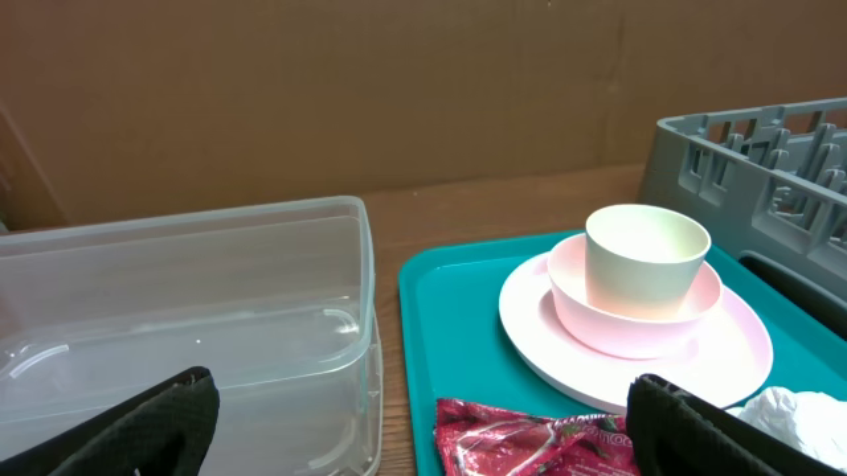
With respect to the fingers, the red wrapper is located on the right.
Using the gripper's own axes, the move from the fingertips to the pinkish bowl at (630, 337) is 136mm right, 110mm down and 154mm forward.
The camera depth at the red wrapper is 243mm.
